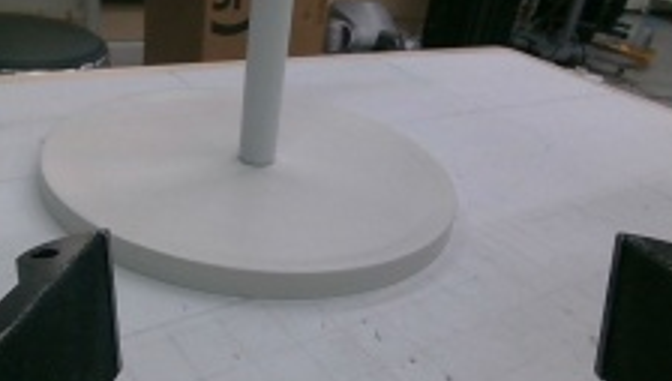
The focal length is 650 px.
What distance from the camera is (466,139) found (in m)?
0.448

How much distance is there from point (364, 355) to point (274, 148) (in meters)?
0.135

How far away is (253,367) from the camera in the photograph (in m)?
0.215

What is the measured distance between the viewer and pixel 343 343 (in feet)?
0.773

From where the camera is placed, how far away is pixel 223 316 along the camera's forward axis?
237 millimetres

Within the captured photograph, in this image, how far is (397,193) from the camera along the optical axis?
1.084 ft

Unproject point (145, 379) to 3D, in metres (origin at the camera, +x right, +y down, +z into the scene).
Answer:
(-0.061, 0.061, 0.202)

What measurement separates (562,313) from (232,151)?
17.8cm

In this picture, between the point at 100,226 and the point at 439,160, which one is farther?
the point at 439,160

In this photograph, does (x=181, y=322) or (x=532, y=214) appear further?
(x=532, y=214)

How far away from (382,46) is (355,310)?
7.540ft

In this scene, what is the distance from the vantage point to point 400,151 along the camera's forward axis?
0.378 m

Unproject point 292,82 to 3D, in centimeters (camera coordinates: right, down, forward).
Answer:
(-3.3, -8.0, 49.4)

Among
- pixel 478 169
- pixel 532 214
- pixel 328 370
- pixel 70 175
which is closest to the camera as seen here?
pixel 328 370

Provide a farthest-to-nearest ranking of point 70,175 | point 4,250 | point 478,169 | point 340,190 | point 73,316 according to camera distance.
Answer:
point 478,169
point 340,190
point 70,175
point 4,250
point 73,316

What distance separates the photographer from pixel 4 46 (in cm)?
111.3

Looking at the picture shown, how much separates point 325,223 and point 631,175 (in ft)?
0.831

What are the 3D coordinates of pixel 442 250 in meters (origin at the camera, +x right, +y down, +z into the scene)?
(0.049, 0.029, 0.309)

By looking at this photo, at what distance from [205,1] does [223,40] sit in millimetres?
131

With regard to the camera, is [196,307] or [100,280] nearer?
[100,280]

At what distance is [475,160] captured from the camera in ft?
1.370

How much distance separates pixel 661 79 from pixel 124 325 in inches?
143.38

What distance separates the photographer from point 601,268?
321mm
